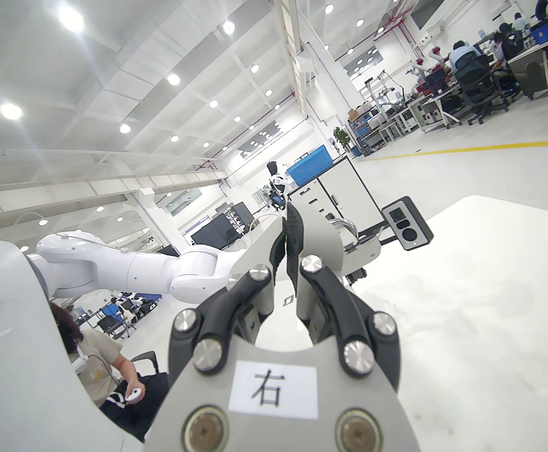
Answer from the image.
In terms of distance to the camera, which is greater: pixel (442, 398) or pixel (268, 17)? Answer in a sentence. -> When pixel (442, 398) and pixel (268, 17) are compared by camera distance, the farther is pixel (268, 17).
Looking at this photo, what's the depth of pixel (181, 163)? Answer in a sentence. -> The distance between the lens and pixel (181, 163) is 6.05m.
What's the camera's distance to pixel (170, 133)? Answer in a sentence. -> From where the picture was taken, pixel (170, 133) is about 4.90m away.
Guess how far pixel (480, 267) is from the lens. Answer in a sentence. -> The range from the camera to pixel (480, 267) is 0.34m.
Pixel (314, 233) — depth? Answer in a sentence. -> The picture puts pixel (314, 233) at a depth of 0.10m.
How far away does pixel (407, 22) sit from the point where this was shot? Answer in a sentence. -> The picture puts pixel (407, 22) at a depth of 5.38m.
